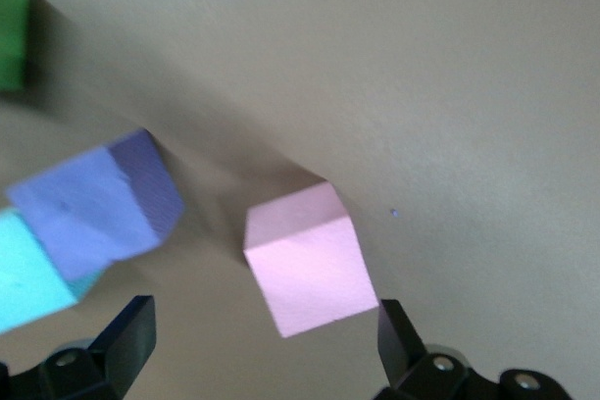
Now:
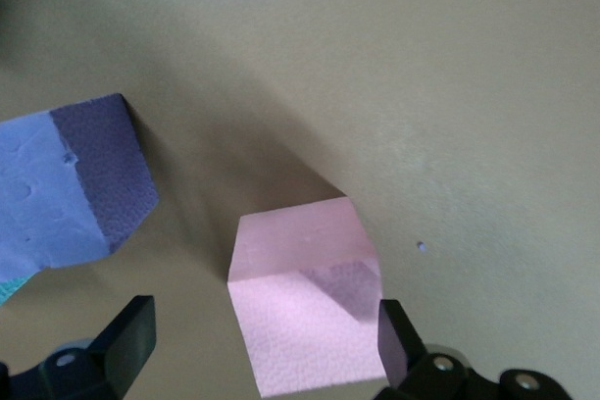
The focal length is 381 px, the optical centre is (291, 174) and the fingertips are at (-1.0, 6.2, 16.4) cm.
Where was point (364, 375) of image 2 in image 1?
[357, 309]
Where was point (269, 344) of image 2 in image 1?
[282, 295]
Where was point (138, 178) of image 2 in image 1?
[168, 190]
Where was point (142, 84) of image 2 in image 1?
[160, 119]
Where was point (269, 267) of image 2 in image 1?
[274, 237]
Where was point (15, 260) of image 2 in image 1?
[91, 257]
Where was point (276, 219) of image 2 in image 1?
[275, 205]
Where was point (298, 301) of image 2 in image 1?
[299, 258]
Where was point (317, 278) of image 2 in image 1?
[311, 240]
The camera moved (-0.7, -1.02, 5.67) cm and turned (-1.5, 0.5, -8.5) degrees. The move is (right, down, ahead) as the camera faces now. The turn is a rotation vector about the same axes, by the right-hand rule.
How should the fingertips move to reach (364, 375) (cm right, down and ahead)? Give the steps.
In image 1: (357, 309)
Lens distortion: small
With the camera's turn undone = (357, 309) rotated by (1.5, -0.5, 8.5) degrees = (333, 306)
Parallax in y = 306 - 375 = -69 px
Pixels from centre = 306 - 174 = 132 px
Depth = (focal length * move down - pixels from centre * move ahead) / parallax = (381 * (-1.02) - 132 * 5.67) / (-69) = (-388.62 - 748.44) / (-69) = -1137.06 / (-69) = 16.5 cm
Right of the camera = (x - centre x) * depth / focal length = (364 - 291) * 16.5 / 381 = 3.2 cm
Down from the camera = (y - centre y) * depth / focal length = (375 - 174) * 16.5 / 381 = 8.7 cm
Offset = (right, down, depth) - fingertips = (3.2, 8.7, 16.5) - (-1.0, 6.2, 16.4) = (4.2, 2.5, 0.1) cm
Between the fingers? no
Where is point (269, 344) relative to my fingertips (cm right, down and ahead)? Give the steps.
In image 1: (282, 295)
Lens distortion: small
With the camera's turn undone = (282, 295) rotated by (1.5, -0.5, 8.5) degrees = (262, 281)
Parallax in y = 281 - 344 = -63 px
Pixels from centre = 281 - 174 = 107 px
Depth = (focal length * move down - pixels from centre * move ahead) / parallax = (381 * (-1.02) - 107 * 5.67) / (-63) = (-388.62 - 606.69) / (-63) = -995.31 / (-63) = 15.8 cm
Right of the camera = (x - centre x) * depth / focal length = (269 - 291) * 15.8 / 381 = -0.9 cm
Down from the camera = (y - centre y) * depth / focal length = (344 - 174) * 15.8 / 381 = 7.0 cm
Offset = (right, down, depth) - fingertips = (-0.9, 7.0, 15.8) - (-1.0, 6.2, 16.4) = (0.1, 0.8, -0.6) cm
Between the fingers? yes
